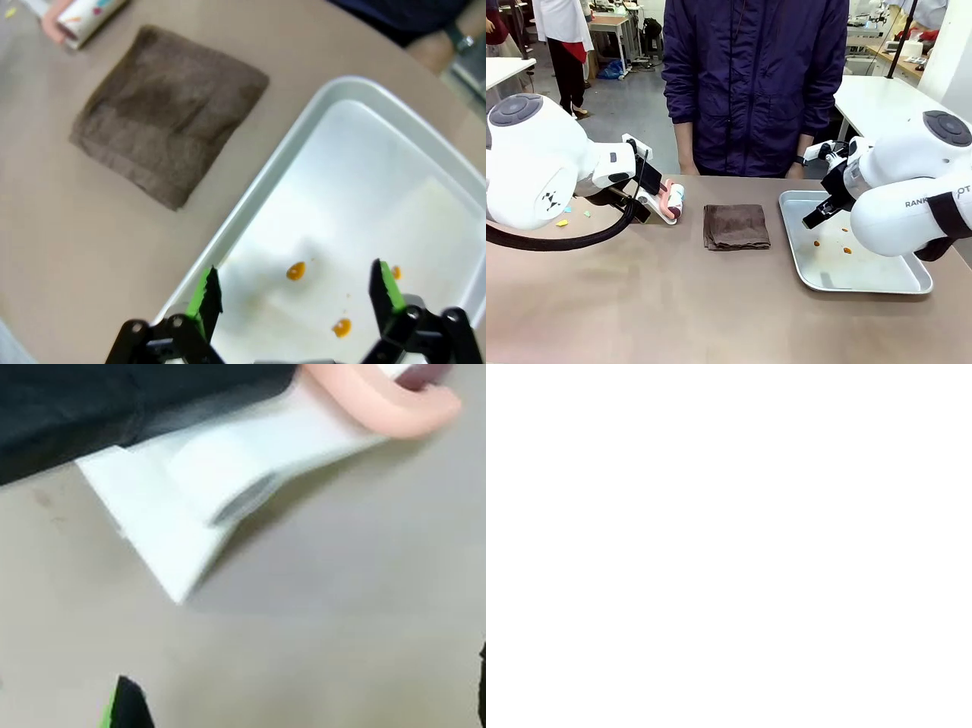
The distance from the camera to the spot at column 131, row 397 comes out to 12.2cm.
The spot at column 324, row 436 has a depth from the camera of 16.9cm.
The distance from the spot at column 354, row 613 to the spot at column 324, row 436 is 8.8cm.
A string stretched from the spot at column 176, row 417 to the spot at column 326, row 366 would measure 6.0cm.
